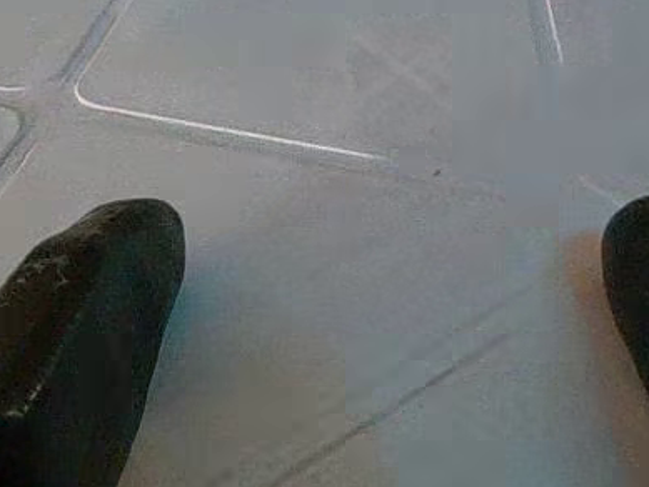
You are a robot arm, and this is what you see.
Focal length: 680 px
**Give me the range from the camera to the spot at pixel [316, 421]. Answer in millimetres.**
98 mm

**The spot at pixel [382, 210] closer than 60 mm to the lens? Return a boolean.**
false

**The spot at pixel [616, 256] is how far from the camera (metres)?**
0.092 m

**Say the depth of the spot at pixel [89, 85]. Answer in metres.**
0.151 m

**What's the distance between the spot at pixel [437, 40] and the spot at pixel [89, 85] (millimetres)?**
81 mm

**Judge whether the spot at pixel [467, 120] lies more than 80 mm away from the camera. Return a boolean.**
true

